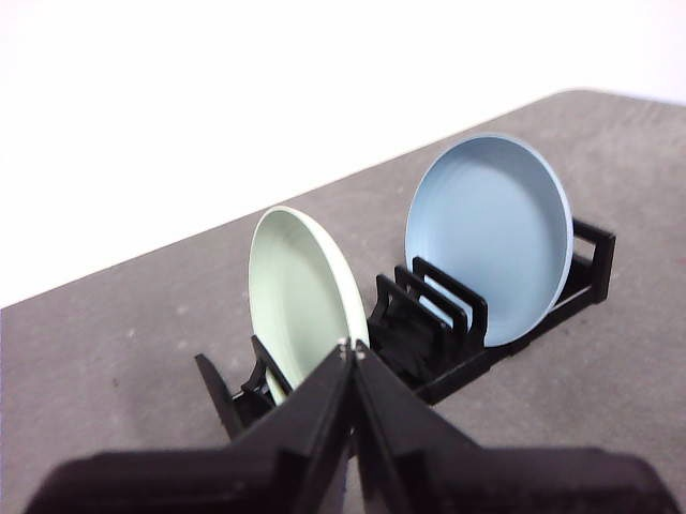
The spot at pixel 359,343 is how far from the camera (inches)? Around 5.6 inches.
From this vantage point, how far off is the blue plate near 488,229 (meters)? 0.493 meters.
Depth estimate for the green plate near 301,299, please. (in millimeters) Estimated at 433 millimeters.
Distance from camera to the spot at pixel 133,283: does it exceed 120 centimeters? no
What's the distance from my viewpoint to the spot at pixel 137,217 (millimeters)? Roughly 753 millimeters from the viewpoint.
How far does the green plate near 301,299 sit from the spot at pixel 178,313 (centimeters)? I'd say 26.4 centimeters.
